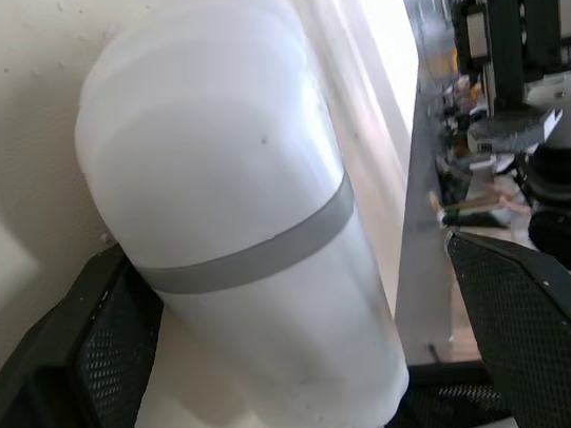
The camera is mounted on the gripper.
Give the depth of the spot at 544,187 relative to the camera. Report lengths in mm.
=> I'd estimate 346 millimeters.
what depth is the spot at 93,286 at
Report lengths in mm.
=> Approximately 70 millimeters.
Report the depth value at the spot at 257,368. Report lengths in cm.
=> The depth is 7.9 centimeters.
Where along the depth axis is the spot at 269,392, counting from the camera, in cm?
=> Approximately 8.6 centimeters.
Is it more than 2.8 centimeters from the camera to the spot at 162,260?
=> yes
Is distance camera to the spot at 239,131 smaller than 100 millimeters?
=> yes
